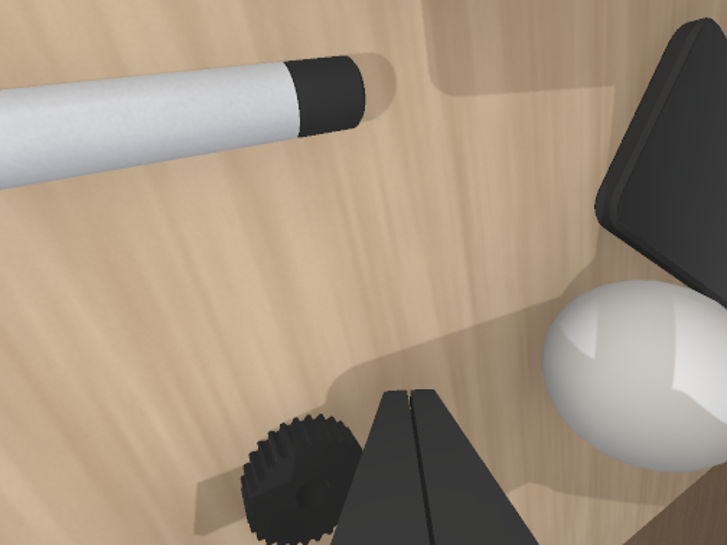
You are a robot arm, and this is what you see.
- the ball near [645, 374] vs the phone near [680, 166] nearer camera: the ball
- distance the phone near [680, 166] to the gear near [292, 467]: 16 cm
- farther from camera (point [196, 222] vs point [580, 264]): point [580, 264]
- the gear near [292, 467] depth estimate: 10 cm
- Euclidean point [514, 159]–the ball near [645, 374]: 7 cm
- foreground pick, point [219, 231] vs point [629, 15]: point [219, 231]
